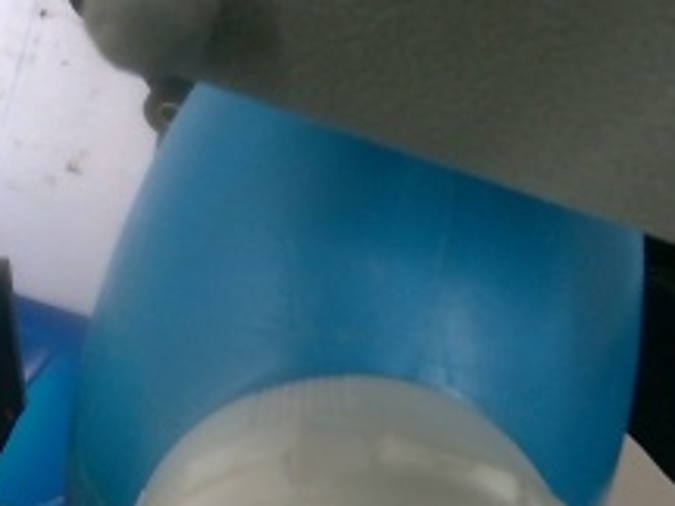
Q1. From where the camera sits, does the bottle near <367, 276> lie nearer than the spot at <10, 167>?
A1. Yes.

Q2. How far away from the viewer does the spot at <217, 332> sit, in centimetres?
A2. About 7 cm.

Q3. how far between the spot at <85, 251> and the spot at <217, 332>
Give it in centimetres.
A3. About 30 cm.

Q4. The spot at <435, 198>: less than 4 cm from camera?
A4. No.

